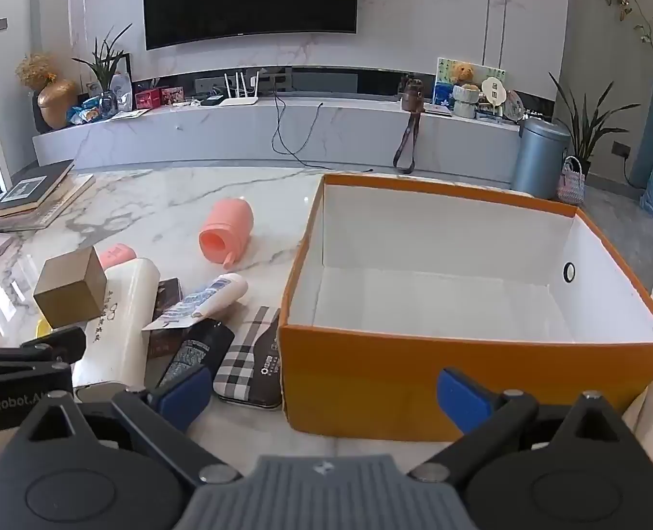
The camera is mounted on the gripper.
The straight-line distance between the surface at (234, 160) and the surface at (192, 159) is 0.26 metres.
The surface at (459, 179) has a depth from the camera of 1.76 metres.
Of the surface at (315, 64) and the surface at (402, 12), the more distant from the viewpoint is the surface at (315, 64).
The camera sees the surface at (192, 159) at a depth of 1.89 metres.
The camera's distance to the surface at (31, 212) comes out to 0.50 metres.
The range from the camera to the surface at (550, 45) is 1.46 metres.
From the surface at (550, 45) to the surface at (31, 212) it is 2.34 metres.
